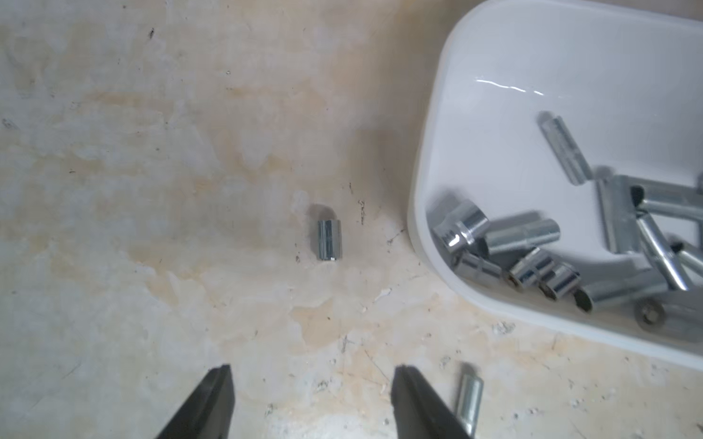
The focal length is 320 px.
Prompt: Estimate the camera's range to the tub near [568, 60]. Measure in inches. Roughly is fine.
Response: 9 inches.

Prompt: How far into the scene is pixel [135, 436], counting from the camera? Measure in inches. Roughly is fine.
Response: 8 inches.

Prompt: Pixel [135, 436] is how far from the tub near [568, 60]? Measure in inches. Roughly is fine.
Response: 14 inches.

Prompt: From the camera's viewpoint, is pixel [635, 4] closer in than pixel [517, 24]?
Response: No.

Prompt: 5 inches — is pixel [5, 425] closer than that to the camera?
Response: No.

